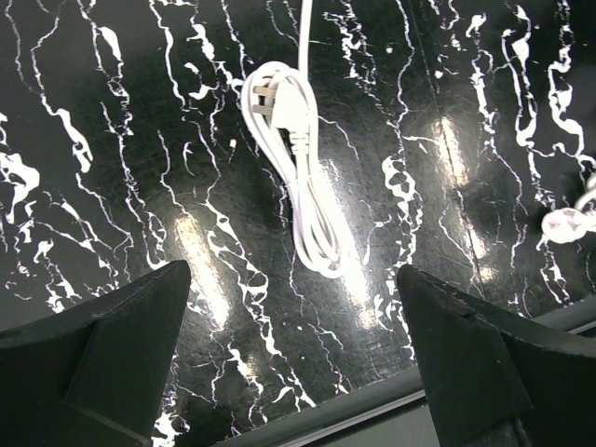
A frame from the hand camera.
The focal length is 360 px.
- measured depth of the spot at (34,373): 6.2 centimeters
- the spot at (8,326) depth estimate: 30.8 centimeters
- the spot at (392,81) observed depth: 31.3 centimeters
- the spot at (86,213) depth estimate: 30.2 centimeters
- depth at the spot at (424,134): 32.3 centimeters
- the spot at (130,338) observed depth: 9.7 centimeters
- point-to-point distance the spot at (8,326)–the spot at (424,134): 39.8 centimeters
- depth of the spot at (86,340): 7.7 centimeters
